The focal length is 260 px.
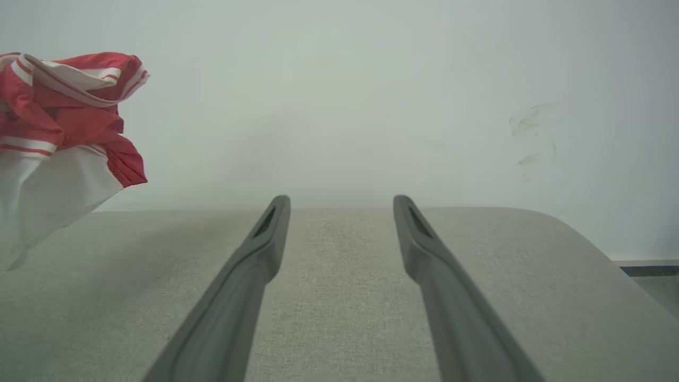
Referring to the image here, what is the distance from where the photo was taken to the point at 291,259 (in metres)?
0.35

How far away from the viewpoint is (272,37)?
529 millimetres

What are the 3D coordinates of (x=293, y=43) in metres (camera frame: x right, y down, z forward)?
(-0.091, -0.299, 0.530)

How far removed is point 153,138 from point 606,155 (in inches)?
42.84

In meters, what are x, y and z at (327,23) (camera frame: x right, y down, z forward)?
(-0.021, -0.326, 0.509)

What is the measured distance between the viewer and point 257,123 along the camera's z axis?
2.006 feet

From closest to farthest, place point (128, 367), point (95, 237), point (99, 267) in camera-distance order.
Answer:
point (128, 367), point (99, 267), point (95, 237)

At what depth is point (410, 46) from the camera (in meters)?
0.51

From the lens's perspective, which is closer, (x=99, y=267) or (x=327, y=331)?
(x=327, y=331)

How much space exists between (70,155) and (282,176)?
1.437 ft

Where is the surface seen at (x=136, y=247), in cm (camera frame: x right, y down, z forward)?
(-31.7, 9.4, 39.9)

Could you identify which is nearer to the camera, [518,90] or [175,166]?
[518,90]

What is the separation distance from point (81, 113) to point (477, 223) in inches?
20.54

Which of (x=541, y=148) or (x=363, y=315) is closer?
(x=363, y=315)

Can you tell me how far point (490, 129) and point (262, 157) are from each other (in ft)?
1.75

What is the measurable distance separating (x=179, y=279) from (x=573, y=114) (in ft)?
2.55

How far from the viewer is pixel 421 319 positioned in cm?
26.1

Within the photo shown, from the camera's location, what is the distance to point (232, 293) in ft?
0.22

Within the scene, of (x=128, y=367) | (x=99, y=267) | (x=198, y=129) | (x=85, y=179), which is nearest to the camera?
(x=128, y=367)

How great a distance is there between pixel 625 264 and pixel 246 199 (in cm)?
106.5

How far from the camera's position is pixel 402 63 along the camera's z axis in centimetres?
52.4

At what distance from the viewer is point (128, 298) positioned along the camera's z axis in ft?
1.00

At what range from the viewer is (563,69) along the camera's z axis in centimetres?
49.2
